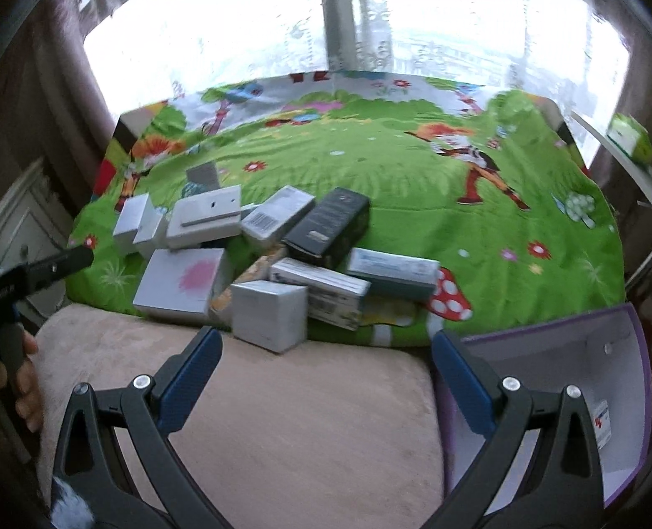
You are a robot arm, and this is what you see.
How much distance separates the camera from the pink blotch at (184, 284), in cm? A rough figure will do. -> Approx. 20 cm.
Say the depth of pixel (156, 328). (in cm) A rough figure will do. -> Approx. 18 cm.
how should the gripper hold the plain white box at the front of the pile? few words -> Grip opposite sides gently, don't crush it.
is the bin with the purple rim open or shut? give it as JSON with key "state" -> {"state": "open"}
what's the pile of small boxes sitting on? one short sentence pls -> They're piled on a bright cartoon-print cloth.
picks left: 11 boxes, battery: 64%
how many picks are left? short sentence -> There are 11 boxes left to pick.
